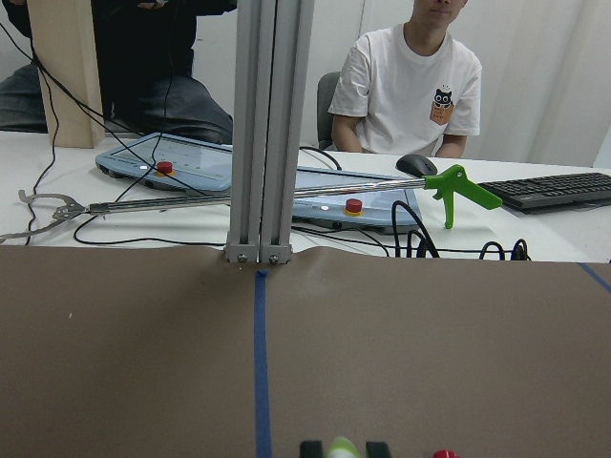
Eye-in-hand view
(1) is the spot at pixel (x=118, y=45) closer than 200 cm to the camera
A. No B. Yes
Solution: B
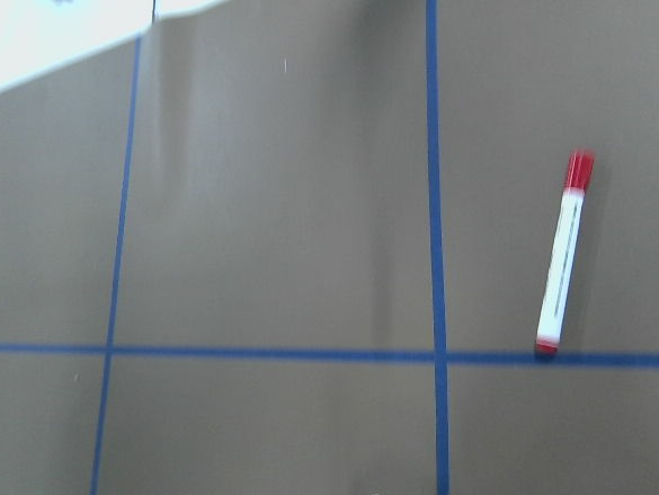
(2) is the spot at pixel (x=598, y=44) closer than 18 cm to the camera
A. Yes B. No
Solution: B
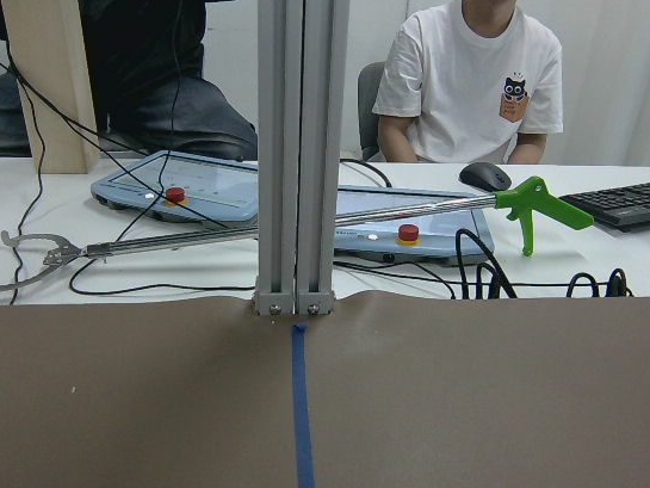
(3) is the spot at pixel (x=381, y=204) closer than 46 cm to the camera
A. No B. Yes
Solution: A
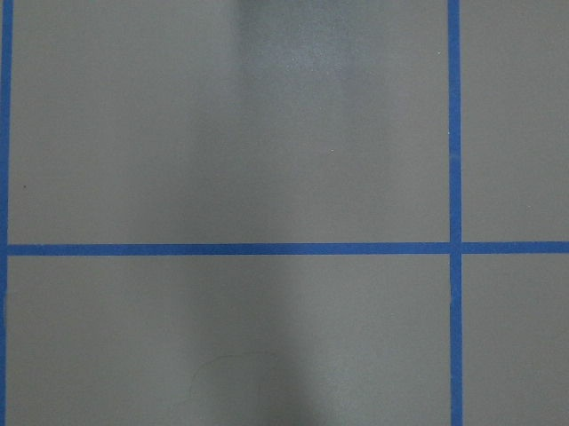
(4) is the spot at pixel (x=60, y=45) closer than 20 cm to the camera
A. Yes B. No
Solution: B
